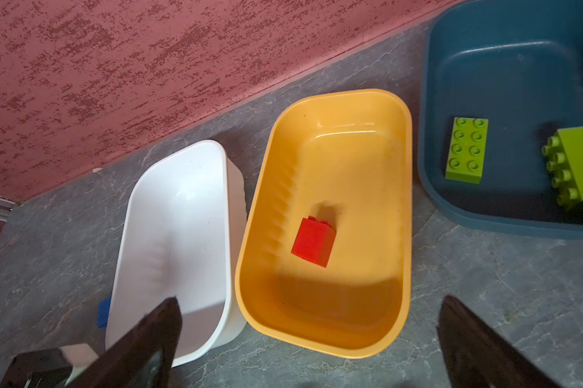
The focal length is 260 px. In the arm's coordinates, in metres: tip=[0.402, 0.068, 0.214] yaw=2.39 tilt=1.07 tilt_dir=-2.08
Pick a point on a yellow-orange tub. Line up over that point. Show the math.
Yellow-orange tub: pixel (340, 128)
Going straight down, the gripper lands at: (379, 326)
Offset right in the image ≈ -0.020 m
Offset up in the image ≈ 0.218 m
Image right, in the arm's axes = (cos(yaw), sin(yaw)) = (cos(2.39), sin(2.39)) = (-0.731, 0.683)
Image up, in the arm's axes = (-sin(yaw), cos(yaw)) = (-0.683, -0.731)
Move = offset right × image right + offset up × image up = -0.020 × (-0.731, 0.683) + 0.218 × (-0.683, -0.731) = (-0.134, -0.173) m
New position = tip + move = (0.402, 0.068) + (-0.134, -0.173) = (0.268, -0.105) m
Length of the move = √((-0.134)² + (-0.173)²) = 0.219 m
Lined up before moving (within 0.02 m)? 0.219 ≥ 0.02, so no
